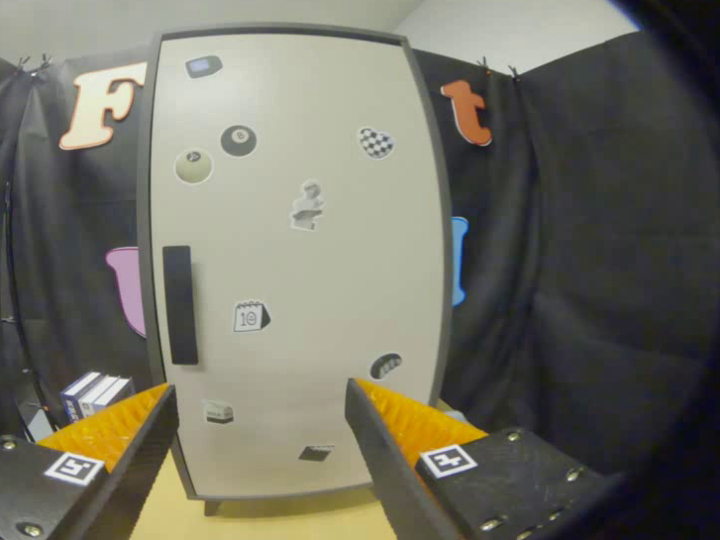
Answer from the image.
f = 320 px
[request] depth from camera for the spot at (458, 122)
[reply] ~95.9 centimeters.
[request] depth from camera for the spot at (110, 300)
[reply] ~68.1 centimeters.
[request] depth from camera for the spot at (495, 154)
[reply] ~102.2 centimeters.
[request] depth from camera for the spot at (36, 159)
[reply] ~53.9 centimeters.
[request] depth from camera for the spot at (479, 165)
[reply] ~100.4 centimeters.
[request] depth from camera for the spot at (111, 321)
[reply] ~68.5 centimeters.
